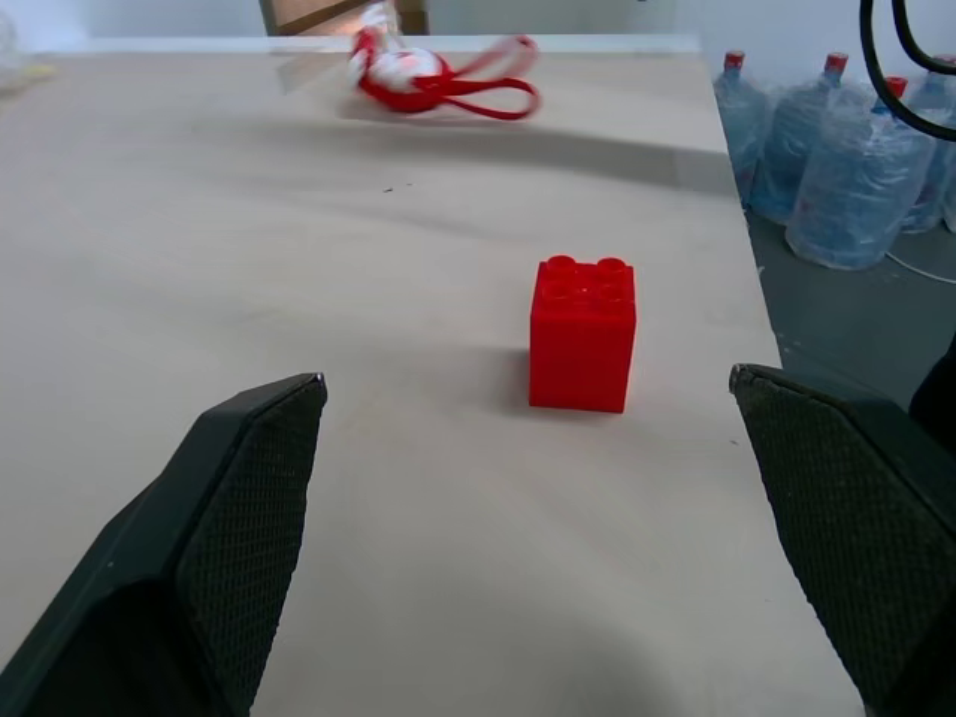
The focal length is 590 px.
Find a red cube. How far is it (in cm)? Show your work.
Position in the image: (586, 302)
Edge pixels: (576, 408), (587, 265)
Apparent size = √((587 - 576)² + (408 - 265)²) = 143 px
Actual size ≈ 4.9 cm
Distance = focal length · actual size / apparent size = 590 · 4.9 / 143 = 20.2 cm
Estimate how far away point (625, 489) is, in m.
0.176
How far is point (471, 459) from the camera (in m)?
0.189
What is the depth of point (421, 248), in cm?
30.4
